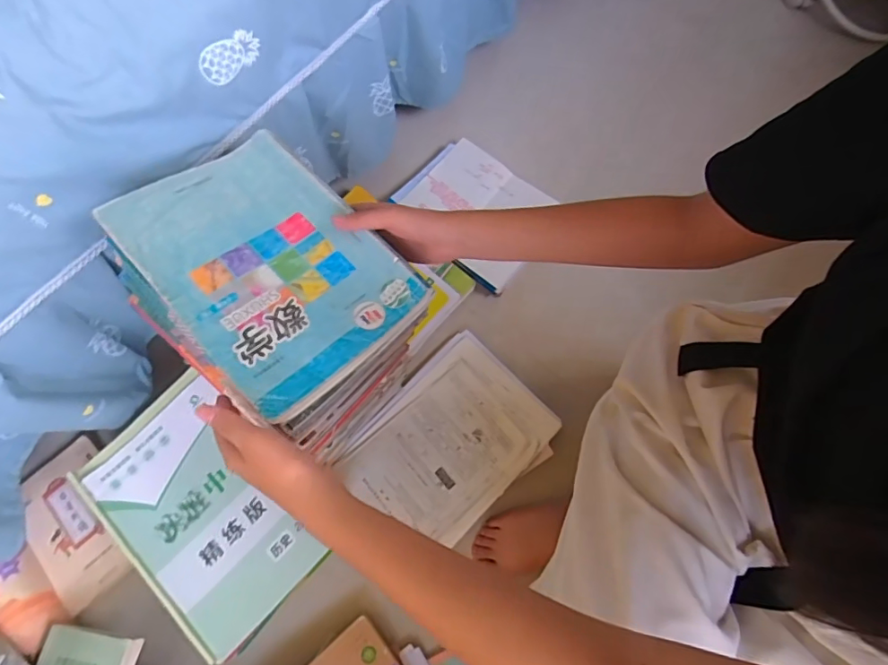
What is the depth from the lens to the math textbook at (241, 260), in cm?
46.6
